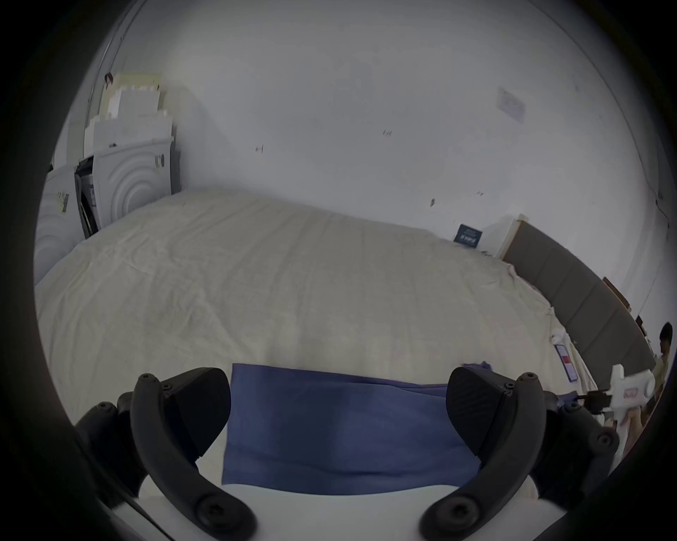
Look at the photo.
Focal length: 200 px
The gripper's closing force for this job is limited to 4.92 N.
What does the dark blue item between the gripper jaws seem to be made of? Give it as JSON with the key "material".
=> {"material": "fabric"}
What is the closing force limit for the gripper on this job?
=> The gripper's closing force is limited to 4.92 N.
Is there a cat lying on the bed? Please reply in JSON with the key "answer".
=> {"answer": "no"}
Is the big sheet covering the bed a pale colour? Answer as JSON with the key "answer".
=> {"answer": "yes"}
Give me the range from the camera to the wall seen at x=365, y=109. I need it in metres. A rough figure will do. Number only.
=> 0.75
